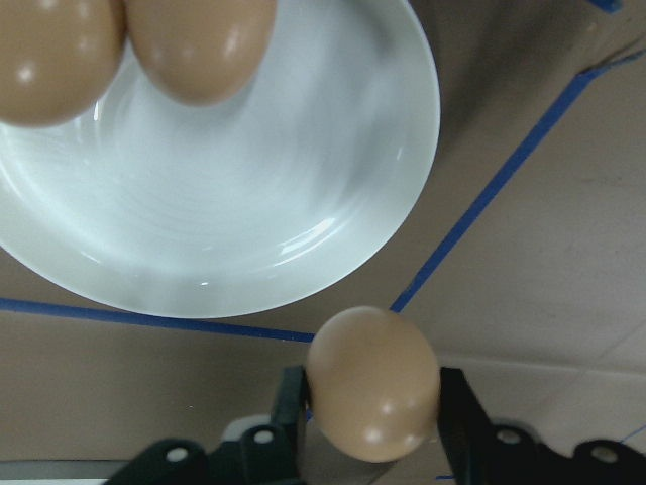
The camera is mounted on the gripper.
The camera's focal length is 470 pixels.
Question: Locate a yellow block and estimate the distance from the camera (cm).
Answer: This photo doesn't show any yellow block.

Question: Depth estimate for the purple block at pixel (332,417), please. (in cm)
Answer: I can't spot any purple block.

